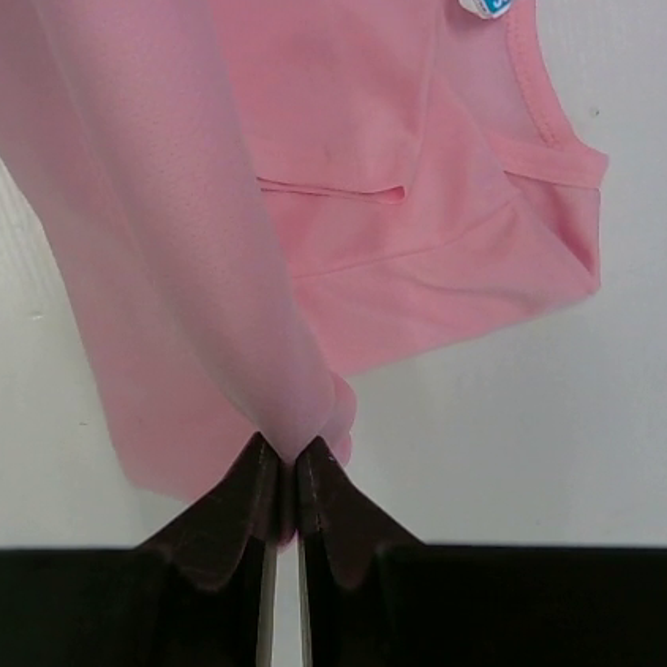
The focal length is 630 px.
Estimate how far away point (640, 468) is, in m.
0.321
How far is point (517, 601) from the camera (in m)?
0.031
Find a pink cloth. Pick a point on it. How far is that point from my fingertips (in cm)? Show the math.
Where the fingertips would meet: at (287, 446), depth ≈ 14.9 cm
Pink cloth: at (424, 218), depth ≈ 27.0 cm
Forward = object depth − fingertip depth = 27.0 − 14.9 = 12.1 cm
Right of the fingertips ≈ 6.0 cm
Down from the fingertips ≈ -8.2 cm
Distance = √(forward² + right² + down²) = √(12.1² + 6.0² + (-8.2)²) = 15.8 cm
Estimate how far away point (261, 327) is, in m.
0.136
